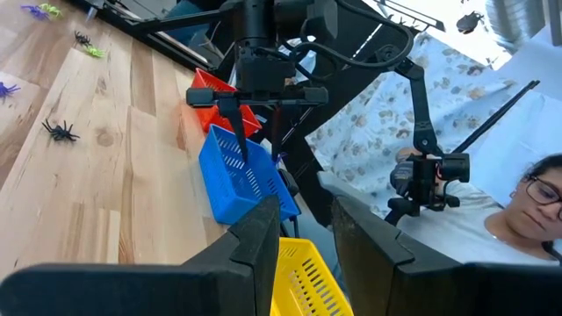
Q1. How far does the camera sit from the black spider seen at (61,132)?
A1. 0.301 m.

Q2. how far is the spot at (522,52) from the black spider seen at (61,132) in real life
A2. 2.744 m.

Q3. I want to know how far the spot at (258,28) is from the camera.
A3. 0.352 m.

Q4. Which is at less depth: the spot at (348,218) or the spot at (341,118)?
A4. The spot at (348,218).

